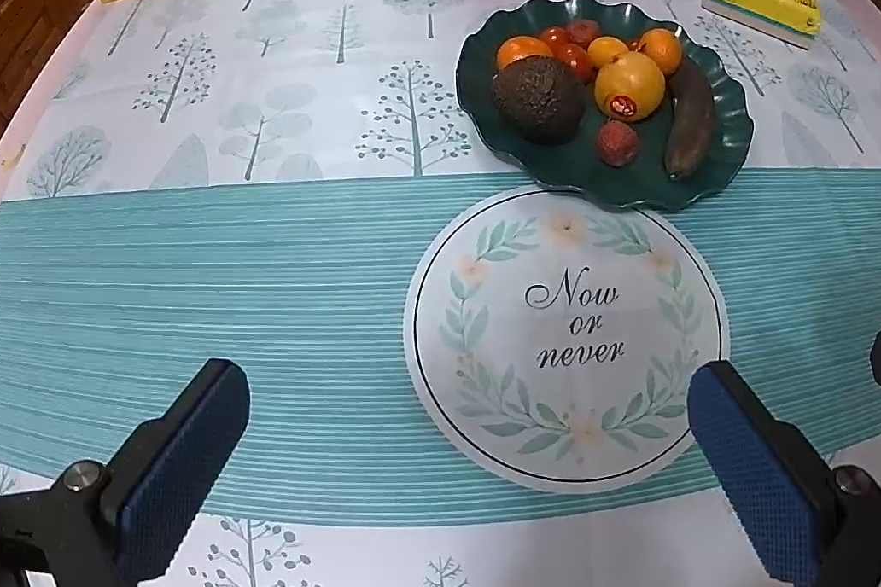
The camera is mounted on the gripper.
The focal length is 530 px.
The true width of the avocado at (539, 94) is 6.7 cm.
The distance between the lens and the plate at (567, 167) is 36.7 cm.
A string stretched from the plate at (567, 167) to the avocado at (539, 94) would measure 5.8 cm.
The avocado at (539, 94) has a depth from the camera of 34.2 cm.
